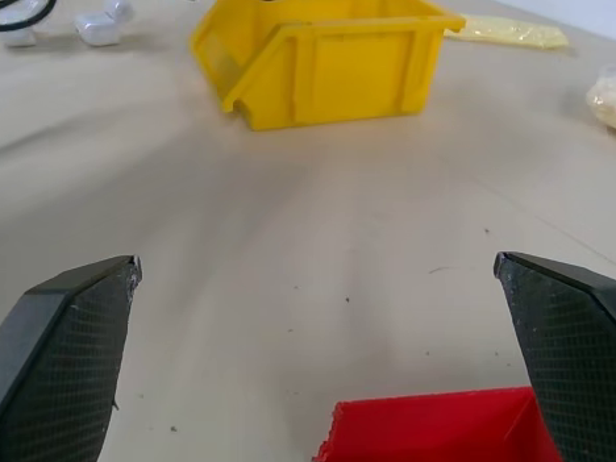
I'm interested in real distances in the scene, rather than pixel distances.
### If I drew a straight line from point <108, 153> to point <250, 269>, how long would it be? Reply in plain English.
The distance separating point <108, 153> and point <250, 269> is roughly 14.9 cm.

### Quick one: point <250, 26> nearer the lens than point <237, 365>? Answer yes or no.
no

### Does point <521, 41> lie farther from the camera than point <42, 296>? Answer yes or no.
yes

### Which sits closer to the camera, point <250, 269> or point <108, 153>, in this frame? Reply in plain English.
Depth-wise, of point <250, 269> and point <108, 153>, the nearer is point <250, 269>.

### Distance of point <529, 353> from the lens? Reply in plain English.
Relative to the camera, point <529, 353> sits at a depth of 9.2 cm.

